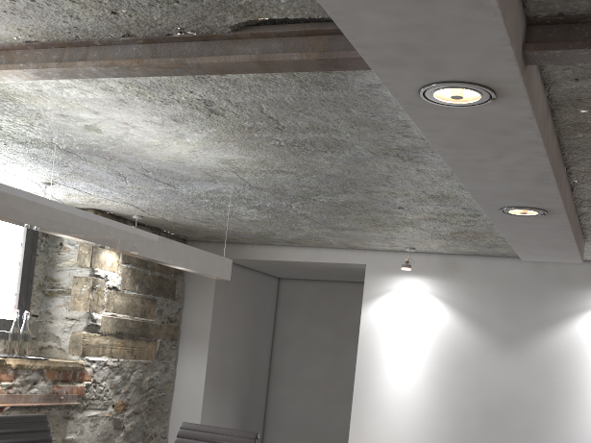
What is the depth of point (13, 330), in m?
5.353
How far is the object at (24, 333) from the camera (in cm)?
547.6
